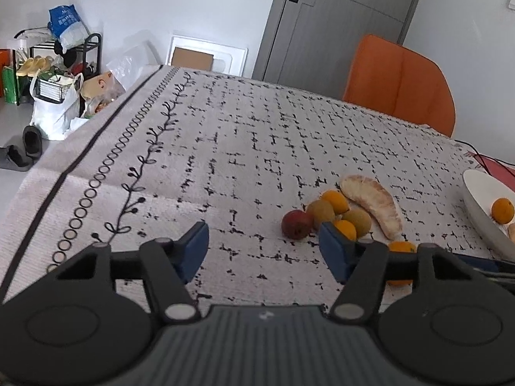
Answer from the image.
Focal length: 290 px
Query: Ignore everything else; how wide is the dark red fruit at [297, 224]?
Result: about 26 mm
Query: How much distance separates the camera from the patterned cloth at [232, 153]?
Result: about 307 mm
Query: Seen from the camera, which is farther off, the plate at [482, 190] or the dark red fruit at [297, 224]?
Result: the plate
